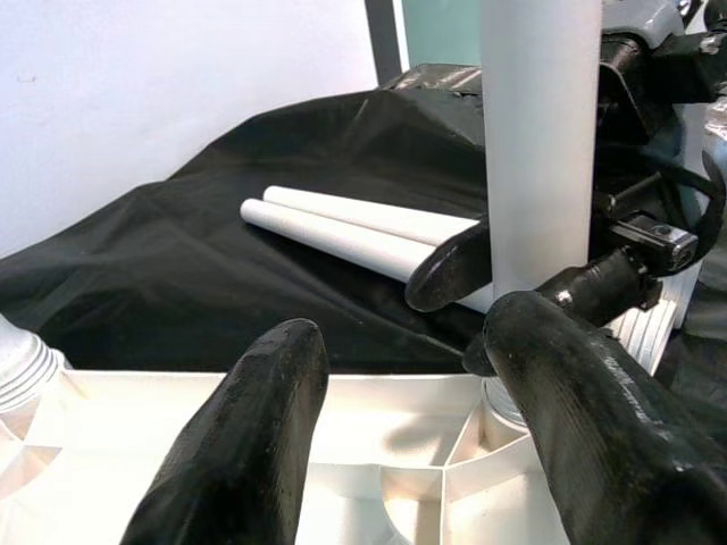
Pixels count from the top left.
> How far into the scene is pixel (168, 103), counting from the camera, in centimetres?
around 51.6 centimetres
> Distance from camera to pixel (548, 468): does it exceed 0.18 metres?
no
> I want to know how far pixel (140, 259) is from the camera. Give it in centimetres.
around 36.9 centimetres
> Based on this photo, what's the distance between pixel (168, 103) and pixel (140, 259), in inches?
around 9.5 inches
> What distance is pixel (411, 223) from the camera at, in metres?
around 0.346 metres
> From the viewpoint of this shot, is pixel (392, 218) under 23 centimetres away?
no
